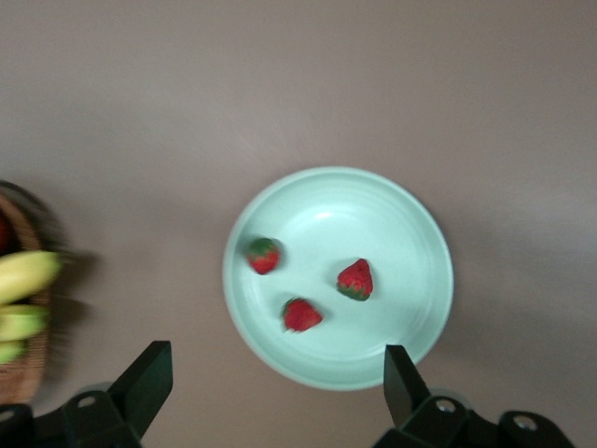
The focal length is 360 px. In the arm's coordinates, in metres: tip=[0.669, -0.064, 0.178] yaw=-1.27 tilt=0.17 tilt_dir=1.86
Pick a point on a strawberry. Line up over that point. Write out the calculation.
Strawberry: pixel (355, 282)
Spot straight below the gripper: (323, 277)
Gap right in the image: about 0.031 m
Gap up in the image: about 0.001 m
Image right, in the arm's axes = (cos(yaw), sin(yaw)) = (cos(-1.27), sin(-1.27)) = (0.296, -0.955)
Image up, in the arm's axes = (-sin(yaw), cos(yaw)) = (0.955, 0.296)
Move = gap right * image right + gap up * image up = 0.031 * (0.296, -0.955) + 0.001 * (0.955, 0.296) = (0.010, -0.029) m
Target = tip + move = (0.669, -0.064) + (0.010, -0.029) = (0.679, -0.093) m
Length of the move = sqrt(0.010^2 + (-0.029)^2) = 0.031 m
Lined up to begin with (within 0.02 m)? 0.031 >= 0.02, so no
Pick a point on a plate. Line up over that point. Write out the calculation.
Plate: pixel (332, 217)
Spot straight below the gripper: (323, 277)
Gap right in the image: about 0.010 m
Gap up in the image: about 0.057 m
Image right, in the arm's axes = (cos(yaw), sin(yaw)) = (cos(-1.27), sin(-1.27)) = (0.296, -0.955)
Image up, in the arm's axes = (-sin(yaw), cos(yaw)) = (0.955, 0.296)
Move = gap right * image right + gap up * image up = 0.010 * (0.296, -0.955) + 0.057 * (0.955, 0.296) = (0.057, 0.007) m
Target = tip + move = (0.669, -0.064) + (0.057, 0.007) = (0.726, -0.057) m
Length of the move = sqrt(0.057^2 + 0.007^2) = 0.057 m
Lined up to begin with (within 0.02 m)? 0.057 >= 0.02, so no
